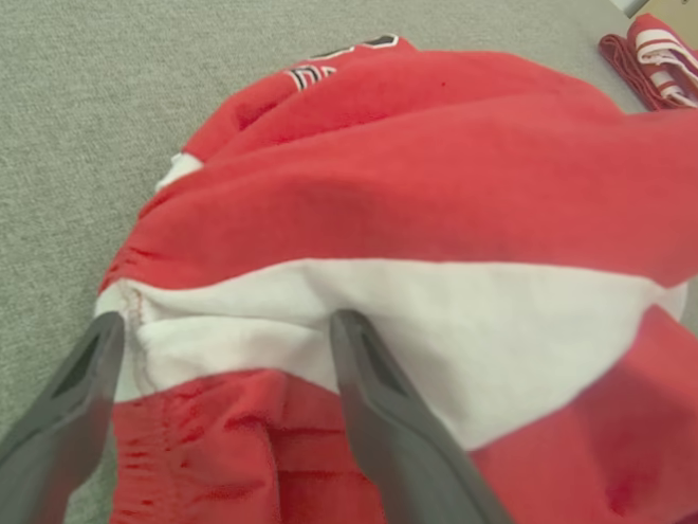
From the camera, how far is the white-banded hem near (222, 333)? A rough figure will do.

0.10 metres

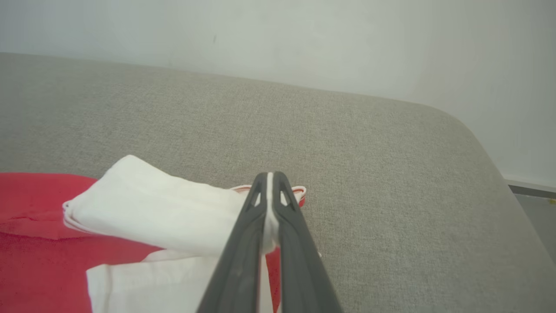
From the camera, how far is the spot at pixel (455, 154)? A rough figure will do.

0.28 metres

